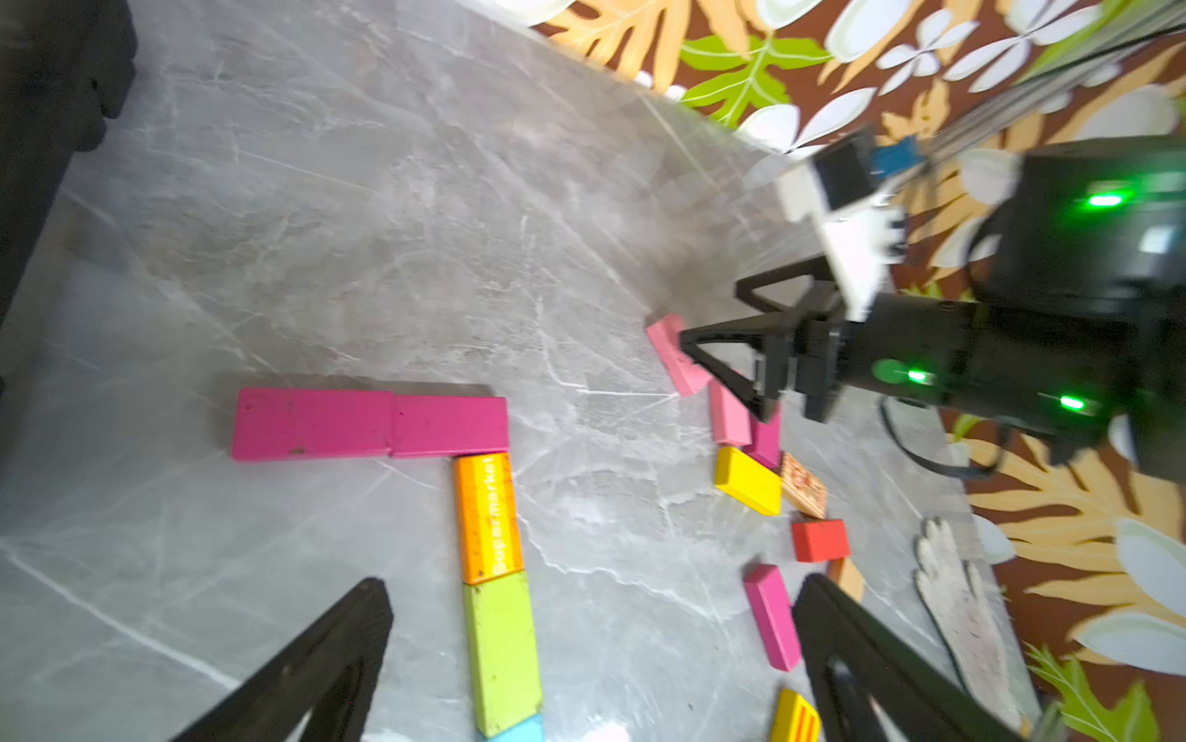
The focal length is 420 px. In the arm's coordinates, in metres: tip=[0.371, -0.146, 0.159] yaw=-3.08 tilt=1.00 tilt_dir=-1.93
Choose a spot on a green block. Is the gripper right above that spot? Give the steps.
Green block: at (503, 652)
Going straight down, the gripper lands at: (433, 578)
Error right in the picture: about 0.034 m
Error up in the picture: about -0.031 m
Picture right, in the arm's axes = (cos(yaw), sin(yaw)) = (cos(-3.08), sin(-3.08)) = (-0.998, -0.062)
Picture up, in the arm's axes = (-sin(yaw), cos(yaw)) = (0.062, -0.998)
Move = error right * picture right + error up * picture up = 0.034 * (-0.998, -0.062) + (-0.031) * (0.062, -0.998) = (-0.036, 0.029) m
Goal = tip + move = (0.371, -0.146) + (-0.036, 0.029) = (0.335, -0.117) m
Distance to move = sqrt((-0.036)^2 + 0.029^2) = 0.046 m
Lined up (within 0.02 m)? 0.046 >= 0.02, so no
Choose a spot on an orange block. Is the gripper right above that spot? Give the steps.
Orange block: at (488, 517)
Going straight down, the gripper lands at: (433, 578)
Error right in the picture: about 0.020 m
Error up in the picture: about 0.027 m
Picture right, in the arm's axes = (cos(yaw), sin(yaw)) = (cos(-3.08), sin(-3.08)) = (-0.998, -0.062)
Picture up, in the arm's axes = (-sin(yaw), cos(yaw)) = (0.062, -0.998)
Move = error right * picture right + error up * picture up = 0.020 * (-0.998, -0.062) + 0.027 * (0.062, -0.998) = (-0.018, -0.028) m
Goal = tip + move = (0.371, -0.146) + (-0.018, -0.028) = (0.353, -0.174) m
Distance to move = sqrt((-0.018)^2 + (-0.028)^2) = 0.033 m
Lined up (within 0.02 m)? 0.033 >= 0.02, so no
